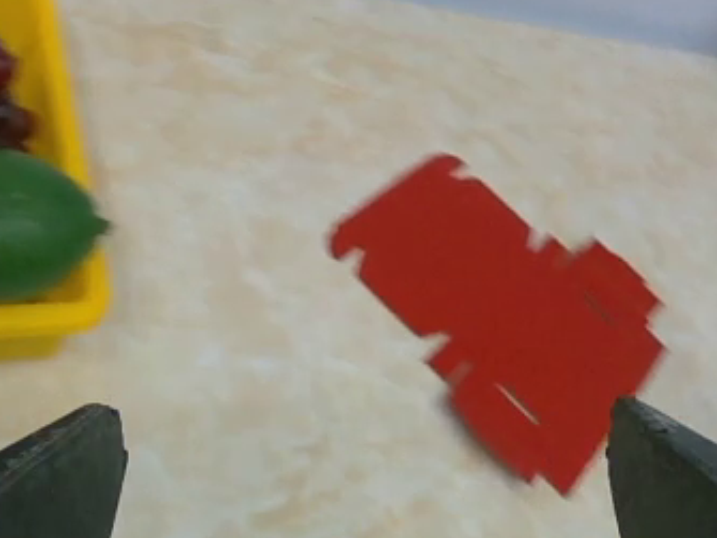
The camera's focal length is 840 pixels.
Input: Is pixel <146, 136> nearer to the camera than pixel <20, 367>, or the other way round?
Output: Pixel <20, 367>.
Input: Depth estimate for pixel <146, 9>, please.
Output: 23.6 inches.
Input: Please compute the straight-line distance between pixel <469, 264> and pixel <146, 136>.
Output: 9.2 inches.
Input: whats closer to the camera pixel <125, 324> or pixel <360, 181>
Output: Pixel <125, 324>.
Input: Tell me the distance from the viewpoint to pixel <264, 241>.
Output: 20.7 inches.
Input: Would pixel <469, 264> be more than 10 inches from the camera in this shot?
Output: Yes.
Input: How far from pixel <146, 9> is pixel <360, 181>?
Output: 7.6 inches.
